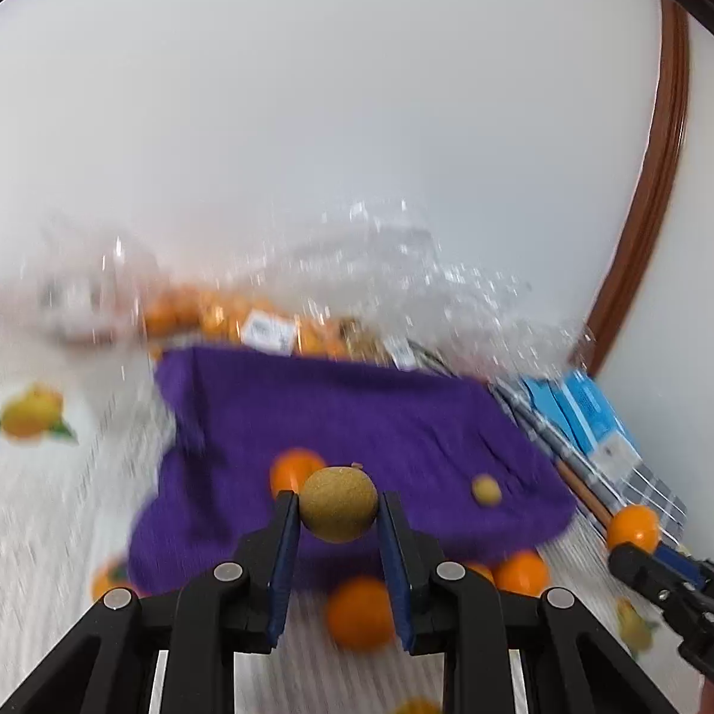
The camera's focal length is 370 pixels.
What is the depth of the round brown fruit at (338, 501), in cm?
12.0
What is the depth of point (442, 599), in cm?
7.1
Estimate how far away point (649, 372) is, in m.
0.53
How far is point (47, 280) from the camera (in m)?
0.21
